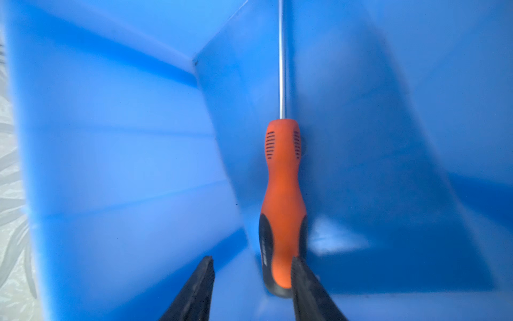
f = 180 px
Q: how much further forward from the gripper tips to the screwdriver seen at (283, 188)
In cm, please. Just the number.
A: 2.6
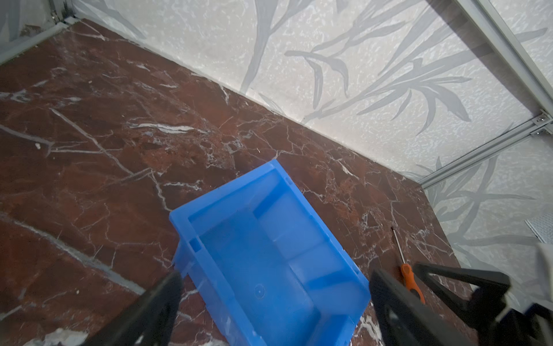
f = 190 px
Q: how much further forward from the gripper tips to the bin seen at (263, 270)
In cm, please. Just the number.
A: 14.3
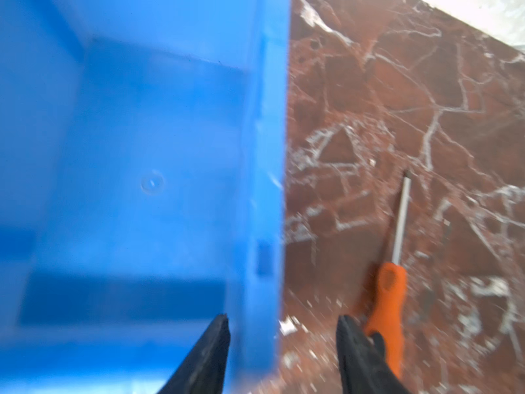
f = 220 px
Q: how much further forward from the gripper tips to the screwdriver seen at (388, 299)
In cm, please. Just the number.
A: 6.6
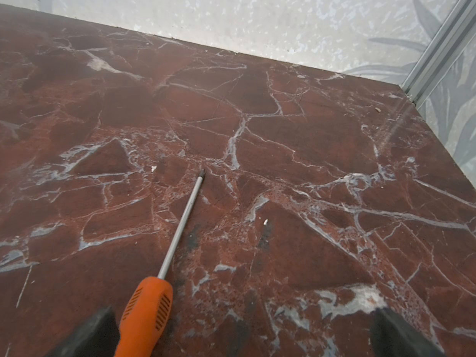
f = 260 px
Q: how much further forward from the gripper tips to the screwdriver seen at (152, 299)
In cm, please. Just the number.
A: 3.2
